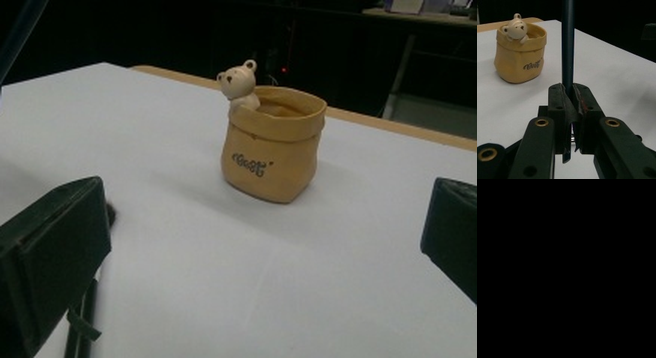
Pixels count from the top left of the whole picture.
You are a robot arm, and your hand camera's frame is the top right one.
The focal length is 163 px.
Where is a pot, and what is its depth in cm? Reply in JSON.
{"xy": [520, 52], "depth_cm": 23.9}
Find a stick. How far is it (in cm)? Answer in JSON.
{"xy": [568, 45], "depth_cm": 8.5}
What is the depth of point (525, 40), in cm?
22.9
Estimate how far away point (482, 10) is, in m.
1.534
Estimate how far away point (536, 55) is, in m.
0.257
